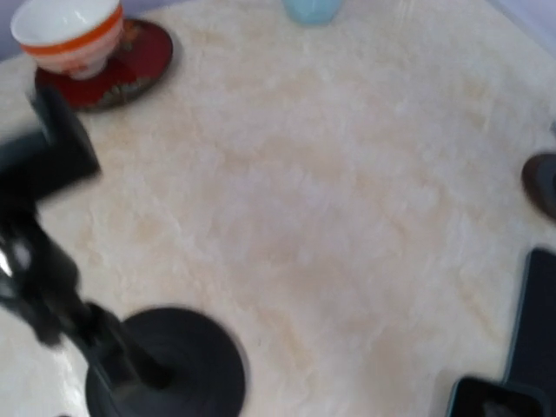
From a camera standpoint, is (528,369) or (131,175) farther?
(131,175)

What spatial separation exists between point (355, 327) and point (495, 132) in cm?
25.8

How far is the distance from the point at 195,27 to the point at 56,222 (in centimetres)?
29.3

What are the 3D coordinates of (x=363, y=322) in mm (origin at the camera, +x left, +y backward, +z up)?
(-66, -319, -84)

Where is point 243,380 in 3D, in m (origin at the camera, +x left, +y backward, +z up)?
(0.021, -0.292, -0.118)

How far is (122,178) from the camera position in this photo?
390 millimetres

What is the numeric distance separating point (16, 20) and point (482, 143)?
49.4cm

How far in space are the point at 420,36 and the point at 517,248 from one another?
292mm

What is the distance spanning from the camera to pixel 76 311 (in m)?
0.145

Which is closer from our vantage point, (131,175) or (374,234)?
(374,234)

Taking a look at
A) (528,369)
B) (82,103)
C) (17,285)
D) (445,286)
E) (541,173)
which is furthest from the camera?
(82,103)

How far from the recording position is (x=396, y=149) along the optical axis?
408 mm

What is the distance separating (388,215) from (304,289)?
0.324 ft

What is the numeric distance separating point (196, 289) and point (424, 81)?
1.074ft

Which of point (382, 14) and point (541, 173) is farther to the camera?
point (382, 14)

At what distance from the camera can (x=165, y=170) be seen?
1.296ft

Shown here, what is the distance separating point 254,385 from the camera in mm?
295

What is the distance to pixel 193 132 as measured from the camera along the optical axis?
0.420 m

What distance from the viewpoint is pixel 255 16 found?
52.5 centimetres

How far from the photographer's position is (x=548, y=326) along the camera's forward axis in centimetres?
30.5

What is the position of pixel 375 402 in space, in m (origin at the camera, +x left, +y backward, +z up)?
(-0.070, -0.287, -0.134)

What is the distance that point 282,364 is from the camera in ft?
0.993

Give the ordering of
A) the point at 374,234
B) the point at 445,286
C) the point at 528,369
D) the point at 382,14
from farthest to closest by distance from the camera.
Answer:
1. the point at 382,14
2. the point at 374,234
3. the point at 445,286
4. the point at 528,369
